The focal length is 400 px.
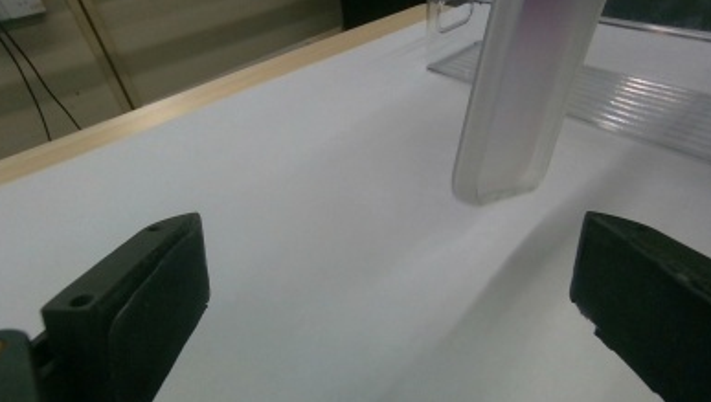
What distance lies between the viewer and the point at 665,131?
28.3cm

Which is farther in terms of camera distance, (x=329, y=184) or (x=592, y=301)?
(x=329, y=184)

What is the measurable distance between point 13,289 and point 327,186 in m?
0.190

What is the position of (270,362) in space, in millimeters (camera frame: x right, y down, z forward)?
(-38, 72, 177)

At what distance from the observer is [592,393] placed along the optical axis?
0.516 ft

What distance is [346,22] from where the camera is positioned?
1.391 m

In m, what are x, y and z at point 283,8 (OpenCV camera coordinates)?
(-0.284, -0.764, 1.573)

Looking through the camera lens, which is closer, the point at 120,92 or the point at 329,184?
the point at 329,184

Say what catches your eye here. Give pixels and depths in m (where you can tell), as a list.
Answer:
- tray (656, 103): 0.312 m
- case (522, 94)

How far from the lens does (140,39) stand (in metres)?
1.273

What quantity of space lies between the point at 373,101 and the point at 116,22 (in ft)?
4.038

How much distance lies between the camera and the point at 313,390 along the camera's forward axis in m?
0.166

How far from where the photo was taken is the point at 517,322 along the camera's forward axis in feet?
0.600

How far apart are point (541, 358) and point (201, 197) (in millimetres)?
221

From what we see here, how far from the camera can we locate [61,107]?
1128 millimetres

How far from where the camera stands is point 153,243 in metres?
0.077

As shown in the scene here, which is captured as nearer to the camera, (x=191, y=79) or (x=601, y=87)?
(x=601, y=87)

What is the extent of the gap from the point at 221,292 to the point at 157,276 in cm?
14.3
